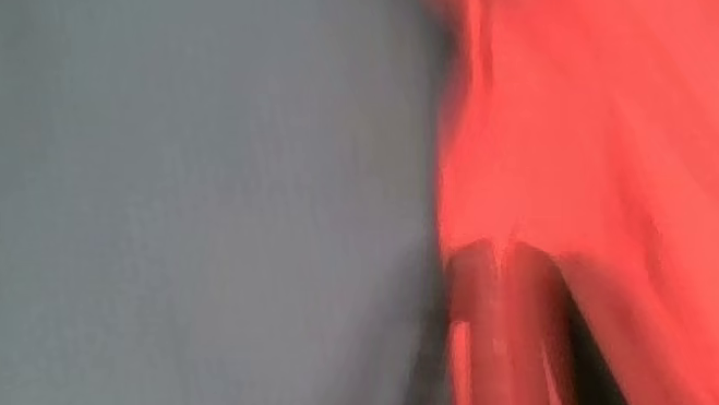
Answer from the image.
**Question:** Say the depth of the point at 495,185. No need to be exact.
**Answer:** About 8 in.

**Question:** What's the distance from my viewpoint to the point at 182,105? No need to be exact.
**Answer:** 8 in from the camera.

**Question:** distance the point at 283,250 and the point at 625,121
No need to be exact.
**Answer:** About 4 in.

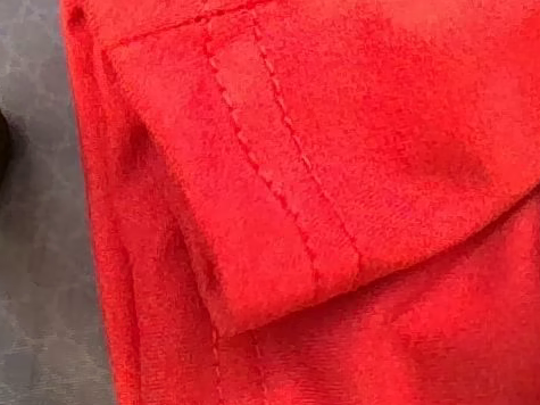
**Question:** Say the depth of the point at 222,353. No need to be exact.
**Answer:** About 5 in.

**Question:** What's the distance from my viewpoint to the point at 522,234? No need to be exact.
**Answer:** 5 in from the camera.

**Question:** distance the point at 522,234 and the point at 222,353
No need to be exact.
**Answer:** About 2 in.

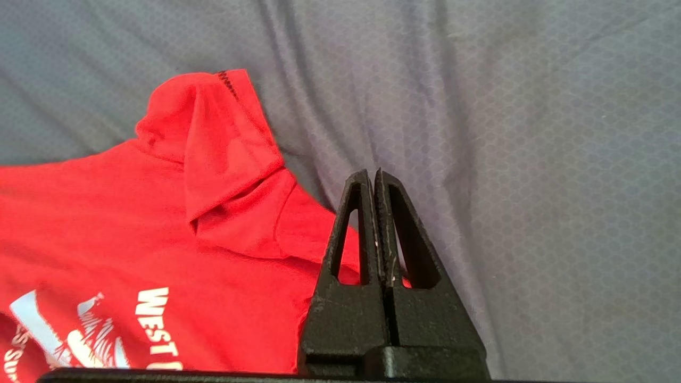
**Question:** Say the depth of the point at 129,271. No need to be exact.
**Answer:** About 11 in.

**Question:** What's the distance from my viewpoint to the point at 181,351? No need to be exact.
**Answer:** 10 in from the camera.

**Question:** distance the point at 557,130 and the point at 243,348
No need to be exact.
**Answer:** About 10 in.

